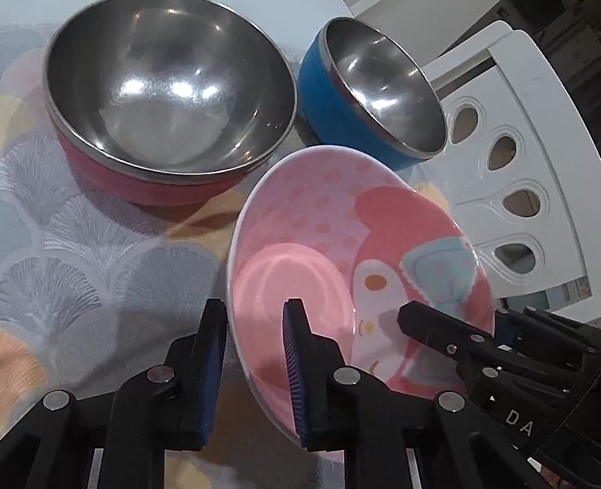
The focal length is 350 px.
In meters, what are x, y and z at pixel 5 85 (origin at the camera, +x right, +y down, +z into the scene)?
(-0.172, -0.093, 0.132)

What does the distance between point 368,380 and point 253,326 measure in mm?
93

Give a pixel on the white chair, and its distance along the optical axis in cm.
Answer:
(531,160), 32.7 cm

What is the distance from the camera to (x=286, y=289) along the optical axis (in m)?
0.184

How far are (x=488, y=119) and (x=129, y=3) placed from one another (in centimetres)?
39.6

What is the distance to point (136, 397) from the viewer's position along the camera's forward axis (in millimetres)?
67

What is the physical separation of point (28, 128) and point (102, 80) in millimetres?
53

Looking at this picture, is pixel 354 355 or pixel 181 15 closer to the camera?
pixel 181 15

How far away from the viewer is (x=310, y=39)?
31.2 centimetres

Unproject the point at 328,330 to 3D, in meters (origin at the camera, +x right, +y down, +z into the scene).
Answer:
(0.016, 0.049, 0.192)

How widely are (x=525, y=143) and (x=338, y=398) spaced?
0.390 meters

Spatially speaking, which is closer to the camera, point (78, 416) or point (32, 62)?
point (78, 416)

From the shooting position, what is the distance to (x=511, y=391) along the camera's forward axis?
0.098 m

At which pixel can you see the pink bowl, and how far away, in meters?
[360,272], 0.203 meters

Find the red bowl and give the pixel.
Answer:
(166,126)

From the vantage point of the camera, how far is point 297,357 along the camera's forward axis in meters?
0.090

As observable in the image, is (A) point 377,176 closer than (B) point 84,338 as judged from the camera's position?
No

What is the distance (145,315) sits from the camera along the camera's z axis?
0.149 metres

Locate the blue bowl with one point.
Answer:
[368, 99]

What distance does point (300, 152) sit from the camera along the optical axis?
0.138 m

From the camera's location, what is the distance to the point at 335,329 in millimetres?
195
